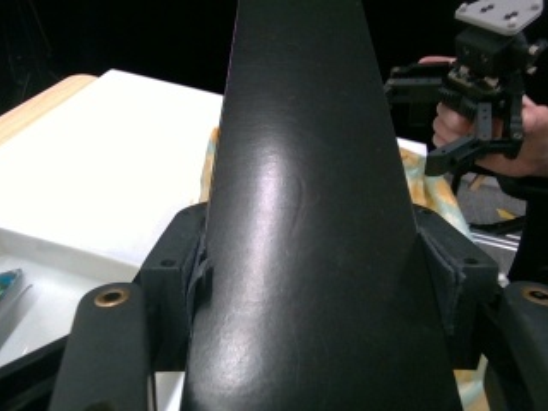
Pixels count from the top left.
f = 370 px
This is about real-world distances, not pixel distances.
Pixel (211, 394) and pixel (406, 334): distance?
0.038 m

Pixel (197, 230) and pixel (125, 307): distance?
0.027 m

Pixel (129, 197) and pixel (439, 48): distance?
0.995 m

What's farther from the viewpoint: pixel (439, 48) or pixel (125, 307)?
pixel (439, 48)

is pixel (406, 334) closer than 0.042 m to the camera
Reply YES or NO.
NO

